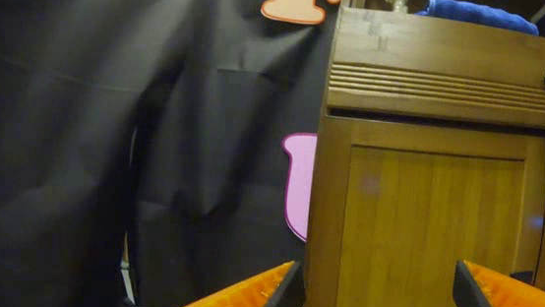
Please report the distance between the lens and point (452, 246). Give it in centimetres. 28.6 centimetres from the camera.
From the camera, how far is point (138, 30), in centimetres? Approximately 56.9 centimetres.
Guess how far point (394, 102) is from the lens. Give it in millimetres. It's 305 millimetres away.
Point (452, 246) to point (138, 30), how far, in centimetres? The distance is about 68.1 centimetres.
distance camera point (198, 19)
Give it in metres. I'd estimate 0.699 metres.
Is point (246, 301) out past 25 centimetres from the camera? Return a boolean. False
